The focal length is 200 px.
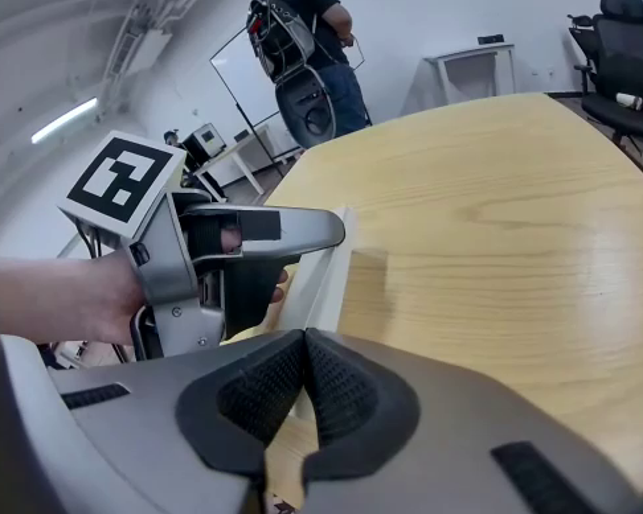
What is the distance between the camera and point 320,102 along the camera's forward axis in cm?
98.8

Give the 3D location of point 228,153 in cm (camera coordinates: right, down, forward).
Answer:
(-117.2, -128.6, 215.8)

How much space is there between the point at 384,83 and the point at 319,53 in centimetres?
171.5

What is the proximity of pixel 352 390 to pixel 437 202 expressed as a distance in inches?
7.83

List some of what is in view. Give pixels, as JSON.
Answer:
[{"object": "case", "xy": [326, 271]}]

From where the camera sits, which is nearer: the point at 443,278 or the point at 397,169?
the point at 443,278

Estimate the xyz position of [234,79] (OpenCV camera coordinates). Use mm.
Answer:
(-914, -1888, 1544)

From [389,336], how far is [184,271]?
0.469ft

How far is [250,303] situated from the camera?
6.78 inches

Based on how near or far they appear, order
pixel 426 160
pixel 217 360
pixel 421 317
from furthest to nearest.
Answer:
1. pixel 426 160
2. pixel 421 317
3. pixel 217 360

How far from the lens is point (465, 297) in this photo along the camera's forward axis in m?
0.133

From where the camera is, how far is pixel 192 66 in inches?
78.71

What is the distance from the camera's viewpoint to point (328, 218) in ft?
0.466

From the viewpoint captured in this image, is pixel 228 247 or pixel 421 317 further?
pixel 421 317

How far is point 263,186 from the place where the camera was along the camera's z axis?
9.443 ft

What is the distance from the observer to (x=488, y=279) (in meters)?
0.130

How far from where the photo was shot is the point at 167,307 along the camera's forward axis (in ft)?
0.317

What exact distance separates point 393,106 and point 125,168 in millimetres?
3006
